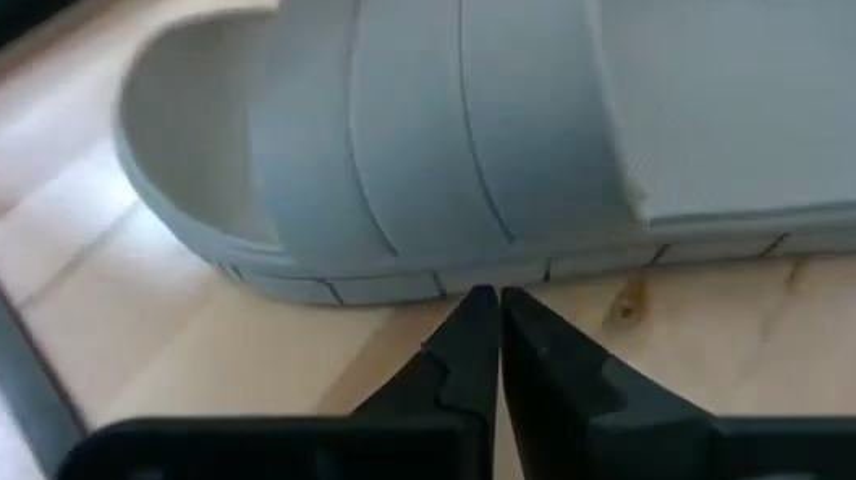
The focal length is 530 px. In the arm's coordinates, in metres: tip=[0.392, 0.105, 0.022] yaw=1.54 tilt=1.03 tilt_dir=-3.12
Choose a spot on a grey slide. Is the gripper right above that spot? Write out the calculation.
Grey slide: pixel (499, 113)
Spot straight below the gripper: (502, 347)
Gap right in the image ~ 0.002 m
Gap up in the image ~ 0.023 m
Image right, in the arm's axes = (cos(yaw), sin(yaw)) = (cos(1.54), sin(1.54)) = (0.031, 1.000)
Image up, in the arm's axes = (-sin(yaw), cos(yaw)) = (-1.000, 0.031)
Move = gap right * image right + gap up * image up = 0.002 * (0.031, 1.000) + 0.023 * (-1.000, 0.031) = (-0.023, 0.003) m
New position = tip + move = (0.392, 0.105) + (-0.023, 0.003) = (0.369, 0.108) m
Length of the move = sqrt((-0.023)**2 + 0.003**2) = 0.023 m
Lined up (within 0.02 m)? 0.023 >= 0.02, so no
